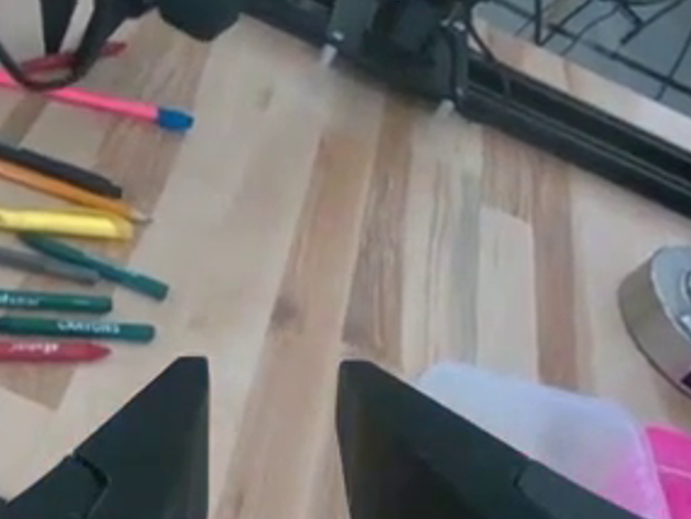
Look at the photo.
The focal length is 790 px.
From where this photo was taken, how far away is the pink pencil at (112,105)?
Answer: 502 mm
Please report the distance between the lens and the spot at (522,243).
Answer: 608 mm
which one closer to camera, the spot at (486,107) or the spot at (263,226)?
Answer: The spot at (263,226)
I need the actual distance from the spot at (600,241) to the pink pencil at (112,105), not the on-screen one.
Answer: 389 mm
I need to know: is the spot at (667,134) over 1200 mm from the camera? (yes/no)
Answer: No
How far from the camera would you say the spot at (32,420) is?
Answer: 347 mm
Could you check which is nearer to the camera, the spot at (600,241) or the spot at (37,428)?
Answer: The spot at (37,428)
